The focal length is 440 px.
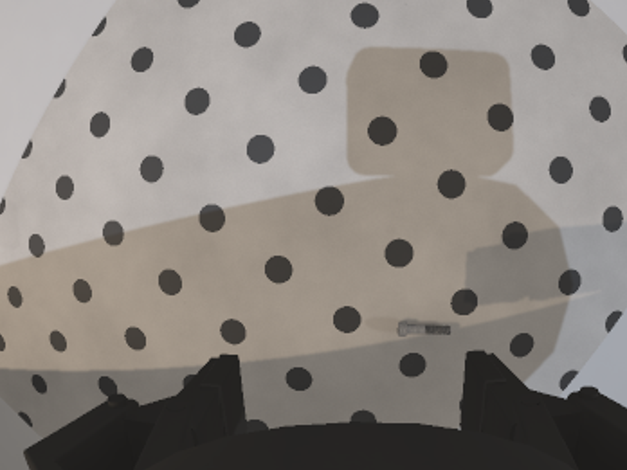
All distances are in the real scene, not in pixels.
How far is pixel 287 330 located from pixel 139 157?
120 mm

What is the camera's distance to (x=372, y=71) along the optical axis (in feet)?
0.67

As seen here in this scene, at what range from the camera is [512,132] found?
19.9cm

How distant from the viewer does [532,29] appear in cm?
19.1

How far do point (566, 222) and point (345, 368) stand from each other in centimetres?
14.0

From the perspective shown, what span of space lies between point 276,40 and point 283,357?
16.3 cm

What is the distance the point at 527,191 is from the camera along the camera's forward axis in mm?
202

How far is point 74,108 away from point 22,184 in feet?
0.20

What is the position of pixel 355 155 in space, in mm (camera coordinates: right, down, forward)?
(20, -38, 209)

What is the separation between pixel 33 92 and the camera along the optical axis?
224 millimetres

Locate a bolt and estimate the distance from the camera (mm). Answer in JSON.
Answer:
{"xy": [422, 330], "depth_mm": 210}

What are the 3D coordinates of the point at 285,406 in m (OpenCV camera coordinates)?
(-0.017, 0.094, 0.229)

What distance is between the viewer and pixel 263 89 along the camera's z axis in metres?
0.21

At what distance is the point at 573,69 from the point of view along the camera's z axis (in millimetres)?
191

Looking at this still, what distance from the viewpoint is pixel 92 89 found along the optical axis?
21.9cm
